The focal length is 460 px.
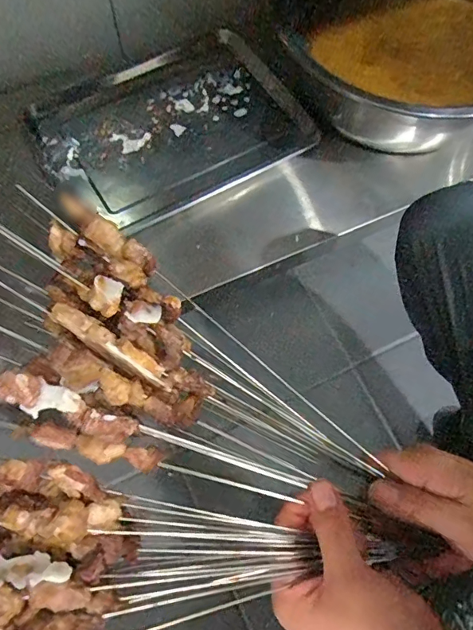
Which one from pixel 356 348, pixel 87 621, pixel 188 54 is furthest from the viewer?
pixel 188 54

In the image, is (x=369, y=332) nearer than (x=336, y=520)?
No

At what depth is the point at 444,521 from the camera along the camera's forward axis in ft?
0.891

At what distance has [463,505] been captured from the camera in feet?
0.899

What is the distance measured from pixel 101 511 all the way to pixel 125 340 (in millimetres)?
101

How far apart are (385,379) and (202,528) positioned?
0.500 meters

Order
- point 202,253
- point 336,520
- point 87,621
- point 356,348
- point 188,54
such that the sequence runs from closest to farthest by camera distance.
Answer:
point 87,621 < point 336,520 < point 202,253 < point 356,348 < point 188,54

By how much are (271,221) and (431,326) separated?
0.312 meters

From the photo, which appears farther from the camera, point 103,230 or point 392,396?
point 392,396

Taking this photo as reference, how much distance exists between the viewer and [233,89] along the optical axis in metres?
0.740

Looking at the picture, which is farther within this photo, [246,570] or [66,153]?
[66,153]

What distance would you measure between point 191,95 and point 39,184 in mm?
285

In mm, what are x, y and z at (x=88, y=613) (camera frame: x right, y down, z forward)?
(-76, 154, 235)

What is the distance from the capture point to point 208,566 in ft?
0.879

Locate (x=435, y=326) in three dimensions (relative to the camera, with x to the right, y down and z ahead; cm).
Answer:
(18.6, 1.1, 42.7)

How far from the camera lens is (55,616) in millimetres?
229

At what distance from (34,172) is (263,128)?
13.95 inches

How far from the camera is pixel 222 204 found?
0.676m

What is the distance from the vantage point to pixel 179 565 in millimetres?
265

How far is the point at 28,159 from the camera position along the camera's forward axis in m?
0.671

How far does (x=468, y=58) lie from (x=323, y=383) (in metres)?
0.672

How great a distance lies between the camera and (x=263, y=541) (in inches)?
11.02

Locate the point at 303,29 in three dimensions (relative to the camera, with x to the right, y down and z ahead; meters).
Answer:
(0.108, -0.459, 0.731)
